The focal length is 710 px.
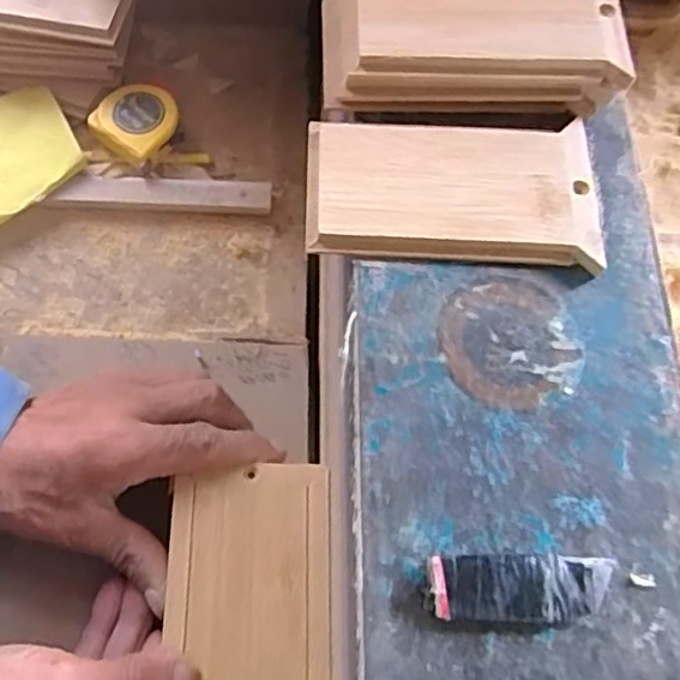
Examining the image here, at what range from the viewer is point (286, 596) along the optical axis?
0.347 m

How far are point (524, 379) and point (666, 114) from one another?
0.318 metres

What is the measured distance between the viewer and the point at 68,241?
0.448 m

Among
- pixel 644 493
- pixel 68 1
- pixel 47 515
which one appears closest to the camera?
pixel 644 493

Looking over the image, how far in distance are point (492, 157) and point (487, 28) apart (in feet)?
0.195

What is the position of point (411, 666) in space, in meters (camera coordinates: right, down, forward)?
(0.022, 0.108, 0.260)

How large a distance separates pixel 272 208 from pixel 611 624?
30.9cm

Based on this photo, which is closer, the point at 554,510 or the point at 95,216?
the point at 554,510

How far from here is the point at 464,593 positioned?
264 mm

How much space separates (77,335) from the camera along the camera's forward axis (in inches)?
16.68

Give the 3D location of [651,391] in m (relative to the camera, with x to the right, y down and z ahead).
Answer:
(0.119, 0.018, 0.302)

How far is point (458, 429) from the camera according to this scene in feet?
0.947

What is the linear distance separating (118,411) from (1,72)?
0.945 feet

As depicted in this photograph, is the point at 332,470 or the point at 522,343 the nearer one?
the point at 522,343

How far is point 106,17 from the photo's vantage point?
421mm

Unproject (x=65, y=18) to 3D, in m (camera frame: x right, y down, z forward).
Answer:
(-0.177, -0.207, 0.417)

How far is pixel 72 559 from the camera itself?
1.242ft

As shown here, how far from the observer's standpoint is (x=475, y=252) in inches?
12.14

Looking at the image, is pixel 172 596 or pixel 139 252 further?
pixel 139 252

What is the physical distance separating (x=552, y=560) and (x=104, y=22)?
0.387 meters

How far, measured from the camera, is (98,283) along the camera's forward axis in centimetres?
44.5

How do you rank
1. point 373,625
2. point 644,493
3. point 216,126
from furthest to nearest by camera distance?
point 216,126 > point 644,493 > point 373,625

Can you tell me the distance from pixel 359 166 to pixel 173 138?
0.659 feet
